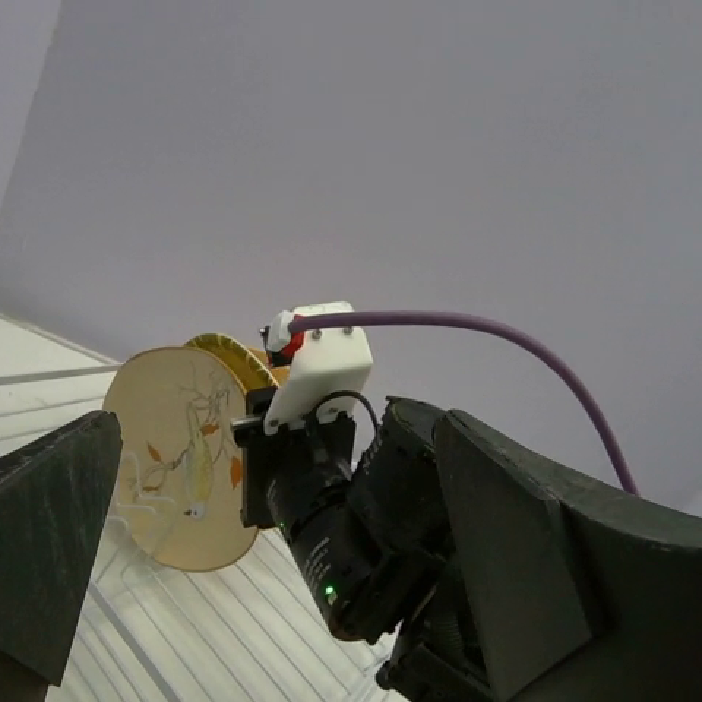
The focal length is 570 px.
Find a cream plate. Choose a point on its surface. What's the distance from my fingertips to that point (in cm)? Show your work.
Where the fingertips would meet: pixel (277, 421), depth ≈ 14.9 cm
Cream plate: pixel (183, 457), depth ≈ 49.6 cm
Forward = object depth − fingertip depth = 49.6 − 14.9 = 34.7 cm
Right of the fingertips ≈ -9.5 cm
Down from the fingertips ≈ 6.8 cm
Straight-line distance = √(forward² + right² + down²) = √(34.7² + (-9.5)² + 6.8²) = 36.6 cm
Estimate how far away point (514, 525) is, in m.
0.098
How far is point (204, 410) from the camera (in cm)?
48.3
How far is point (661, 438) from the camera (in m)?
0.929
